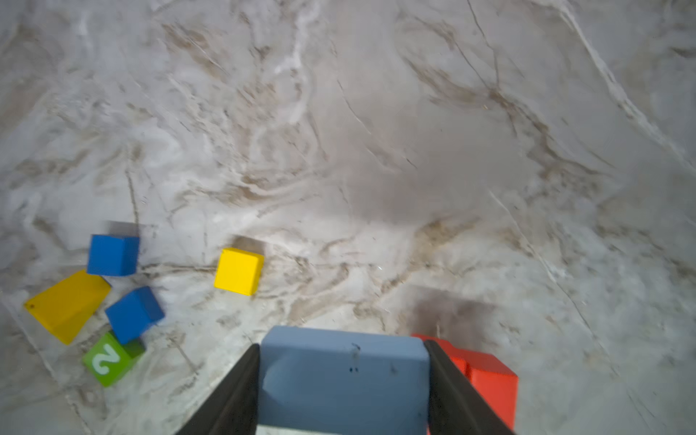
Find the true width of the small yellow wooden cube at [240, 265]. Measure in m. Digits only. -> 0.03
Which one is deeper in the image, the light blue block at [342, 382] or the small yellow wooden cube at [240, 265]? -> small yellow wooden cube
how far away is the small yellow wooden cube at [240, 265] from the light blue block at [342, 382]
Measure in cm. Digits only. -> 14
